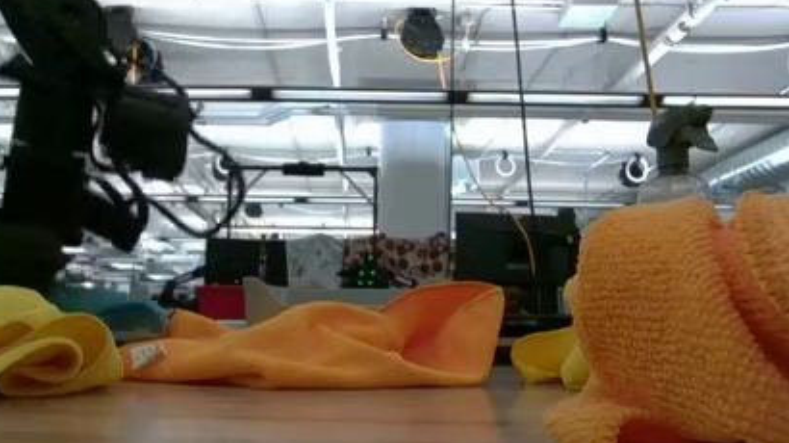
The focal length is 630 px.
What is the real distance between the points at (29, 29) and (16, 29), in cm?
3.3
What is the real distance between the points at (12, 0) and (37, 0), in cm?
1.8
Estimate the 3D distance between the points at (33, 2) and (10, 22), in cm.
4.7
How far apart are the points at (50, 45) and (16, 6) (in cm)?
3.7
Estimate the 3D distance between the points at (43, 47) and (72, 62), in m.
0.024
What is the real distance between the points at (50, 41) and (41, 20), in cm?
1.7
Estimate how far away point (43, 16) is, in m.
0.478
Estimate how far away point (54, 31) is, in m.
0.483
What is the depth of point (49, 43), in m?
0.480
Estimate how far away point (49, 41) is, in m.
0.479
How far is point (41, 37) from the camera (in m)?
0.480
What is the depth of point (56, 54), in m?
0.494
